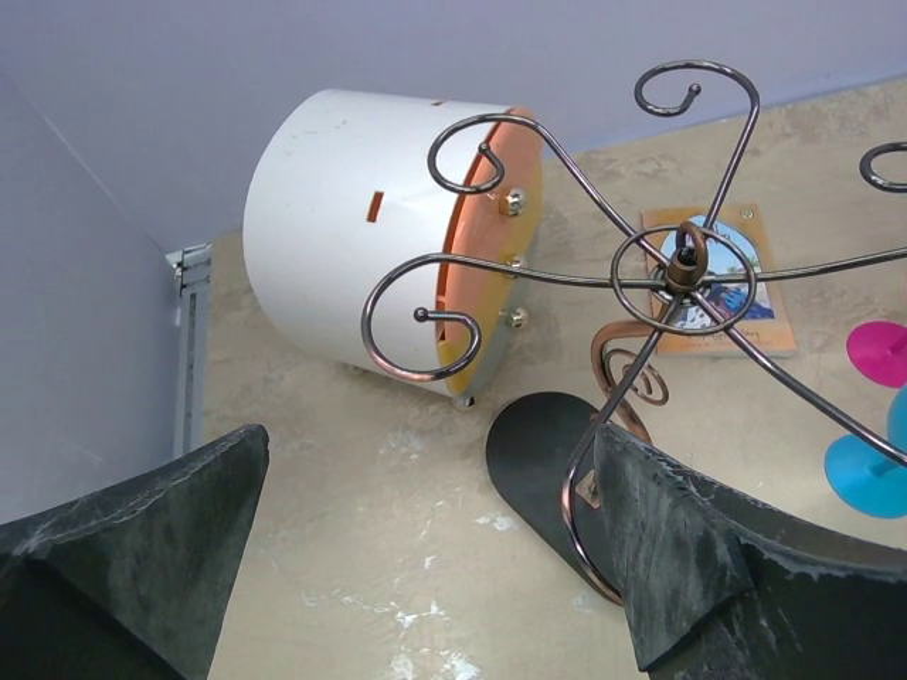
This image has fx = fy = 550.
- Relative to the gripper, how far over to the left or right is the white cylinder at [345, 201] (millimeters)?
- 70 millimeters left
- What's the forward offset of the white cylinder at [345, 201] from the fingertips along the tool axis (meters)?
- about 0.250 meters
